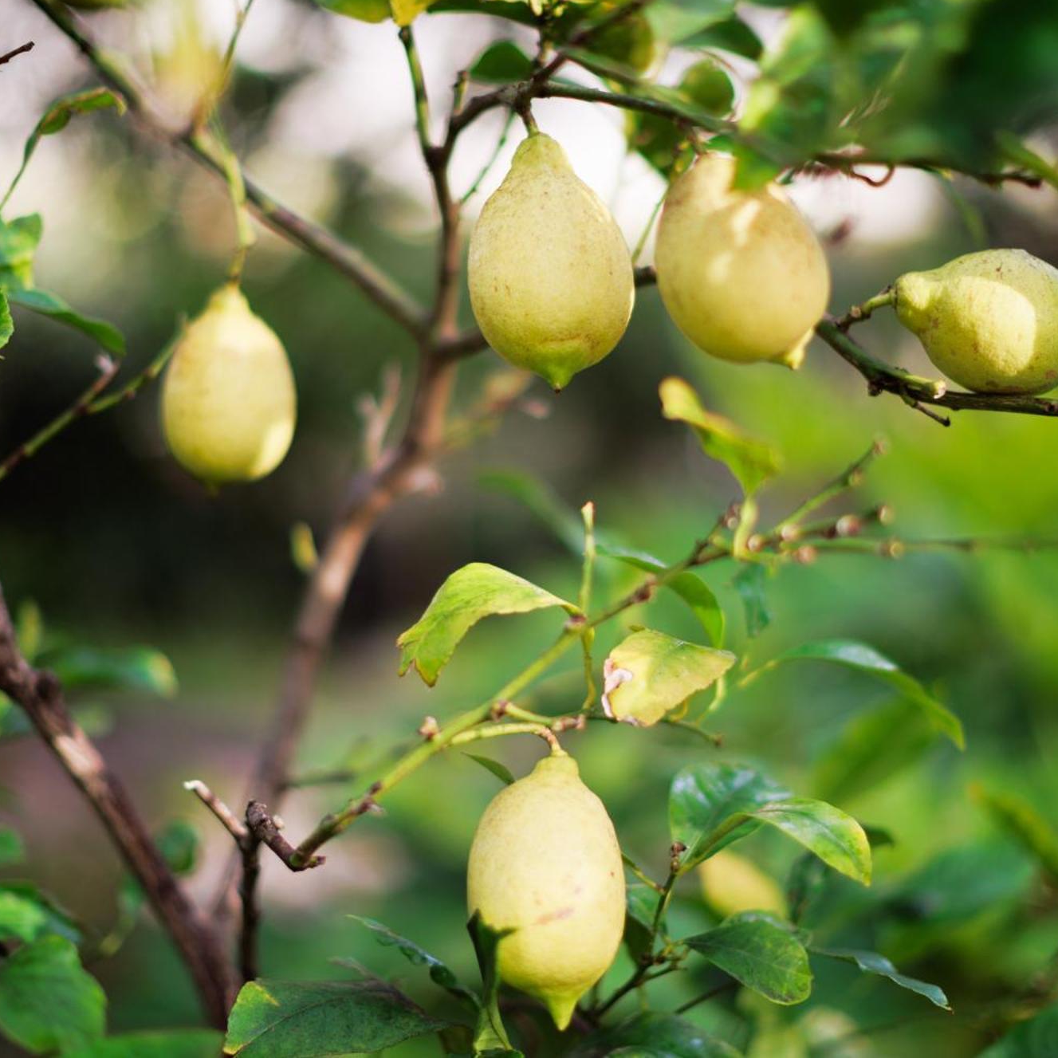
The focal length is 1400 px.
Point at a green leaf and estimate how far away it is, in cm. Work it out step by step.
Position in the image: (321, 1018)
Edges: (230, 1021), (439, 1021)
Size in the image = 439 - 230 = 209 px
Actual size ~ 7.2 cm
Depth = focal length * actual size / size in the image = 1400 * 7.2 / 209 = 48.2 cm
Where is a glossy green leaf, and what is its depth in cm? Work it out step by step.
Position in the image: (876, 670)
Edges: (790, 648), (959, 720)
Size in the image = sqrt((959 - 790)**2 + (720 - 648)**2) = 184 px
Actual size ~ 7.5 cm
Depth = focal length * actual size / size in the image = 1400 * 7.5 / 184 = 57.1 cm
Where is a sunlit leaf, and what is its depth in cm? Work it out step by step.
Position in the image: (465, 611)
Edges: (401, 653), (525, 580)
Size in the image = sqrt((525 - 401)**2 + (653 - 580)**2) = 144 px
Actual size ~ 5.0 cm
Depth = focal length * actual size / size in the image = 1400 * 5.0 / 144 = 48.6 cm
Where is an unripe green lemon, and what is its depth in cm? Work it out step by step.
Position in the image: (548, 884)
Edges: (541, 760), (560, 1028)
Size in the image = sqrt((560 - 541)**2 + (1028 - 760)**2) = 269 px
Actual size ~ 8.8 cm
Depth = focal length * actual size / size in the image = 1400 * 8.8 / 269 = 45.8 cm
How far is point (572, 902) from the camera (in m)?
0.454
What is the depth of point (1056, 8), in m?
0.363
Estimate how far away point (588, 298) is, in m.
0.497
